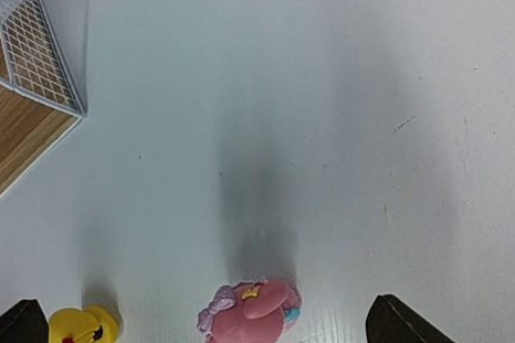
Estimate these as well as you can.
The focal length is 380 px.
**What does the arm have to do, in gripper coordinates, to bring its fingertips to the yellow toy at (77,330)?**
Left by 86 millimetres, down by 129 millimetres and forward by 80 millimetres.

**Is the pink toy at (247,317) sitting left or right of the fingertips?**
Right.

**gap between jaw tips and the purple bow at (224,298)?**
93 millimetres.

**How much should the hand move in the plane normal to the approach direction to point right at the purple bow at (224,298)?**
Right by 10 millimetres and down by 67 millimetres.

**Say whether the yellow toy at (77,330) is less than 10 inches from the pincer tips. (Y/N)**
Y.

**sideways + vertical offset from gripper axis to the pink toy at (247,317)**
Right by 20 millimetres and down by 71 millimetres.

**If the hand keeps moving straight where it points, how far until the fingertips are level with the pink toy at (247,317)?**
54 millimetres.

